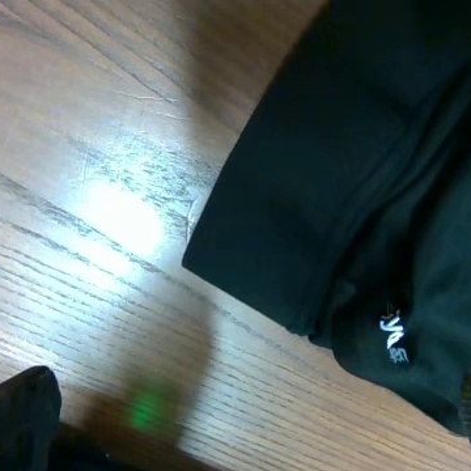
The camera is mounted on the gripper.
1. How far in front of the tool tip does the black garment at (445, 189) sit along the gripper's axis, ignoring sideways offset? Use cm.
Around 10.7 centimeters to go.
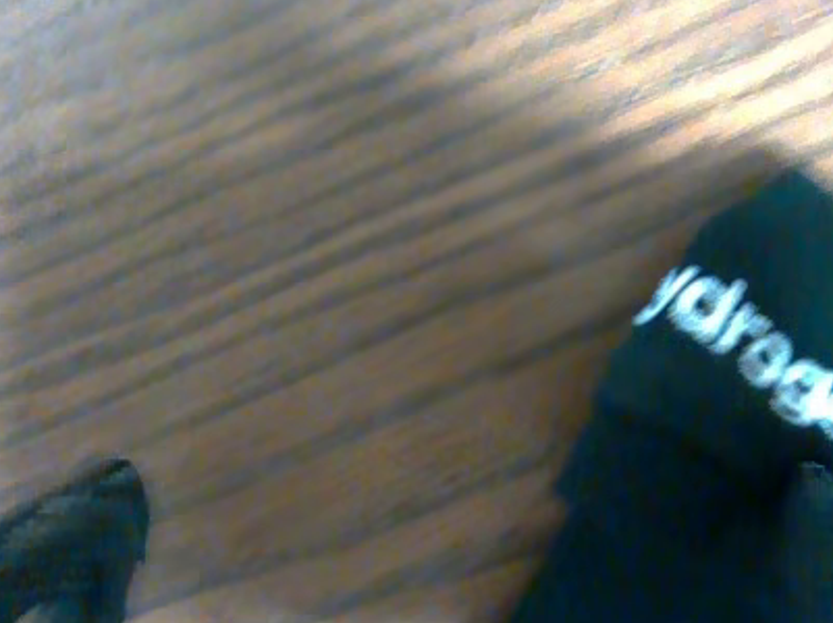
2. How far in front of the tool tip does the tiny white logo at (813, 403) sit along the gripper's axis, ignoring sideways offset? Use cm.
Around 0.8 centimeters to go.
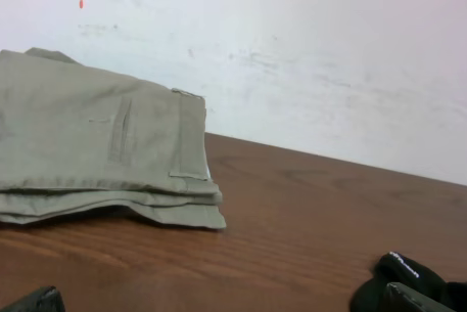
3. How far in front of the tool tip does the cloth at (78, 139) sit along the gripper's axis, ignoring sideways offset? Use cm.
Around 26.8 centimeters to go.
